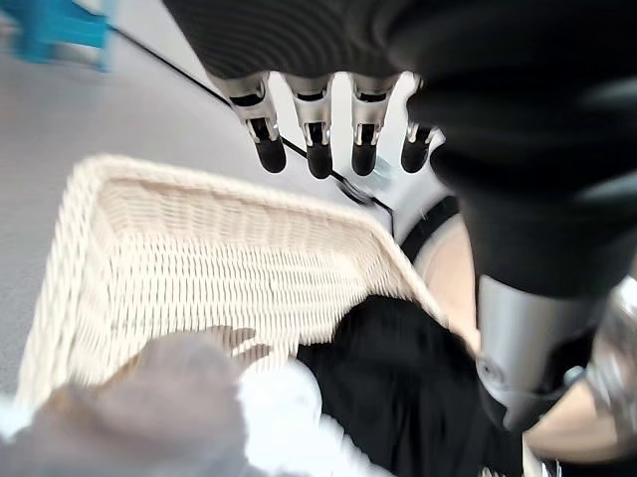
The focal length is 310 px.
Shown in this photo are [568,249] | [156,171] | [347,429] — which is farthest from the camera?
[156,171]

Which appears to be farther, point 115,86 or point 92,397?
point 115,86

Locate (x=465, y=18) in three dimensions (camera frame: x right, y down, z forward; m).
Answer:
(0.019, -0.032, 0.042)

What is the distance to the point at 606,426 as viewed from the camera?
31.0 cm

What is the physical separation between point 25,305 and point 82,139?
225 mm

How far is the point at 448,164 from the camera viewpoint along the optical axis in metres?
0.06

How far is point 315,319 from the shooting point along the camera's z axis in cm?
34.2

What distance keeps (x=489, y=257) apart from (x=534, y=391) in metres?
0.04

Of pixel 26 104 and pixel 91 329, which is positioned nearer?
pixel 91 329

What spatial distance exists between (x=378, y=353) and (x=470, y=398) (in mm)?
79

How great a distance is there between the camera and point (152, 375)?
0.505 ft

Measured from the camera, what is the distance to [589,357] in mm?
66

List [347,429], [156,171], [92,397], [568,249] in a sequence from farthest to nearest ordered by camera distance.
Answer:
[156,171] → [347,429] → [92,397] → [568,249]

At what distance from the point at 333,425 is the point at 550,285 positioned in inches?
7.63

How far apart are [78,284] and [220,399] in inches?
5.30

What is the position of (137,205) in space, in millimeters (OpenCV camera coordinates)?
(-172, -47, 287)

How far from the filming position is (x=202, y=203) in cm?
31.3

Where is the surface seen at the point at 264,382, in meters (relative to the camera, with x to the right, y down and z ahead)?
(-0.037, 0.077, 0.190)

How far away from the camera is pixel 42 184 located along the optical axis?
0.958 feet

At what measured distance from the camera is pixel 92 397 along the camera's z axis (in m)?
0.14

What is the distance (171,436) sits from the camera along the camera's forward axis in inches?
5.39

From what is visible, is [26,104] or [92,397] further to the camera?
[26,104]

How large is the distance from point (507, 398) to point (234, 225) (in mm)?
312
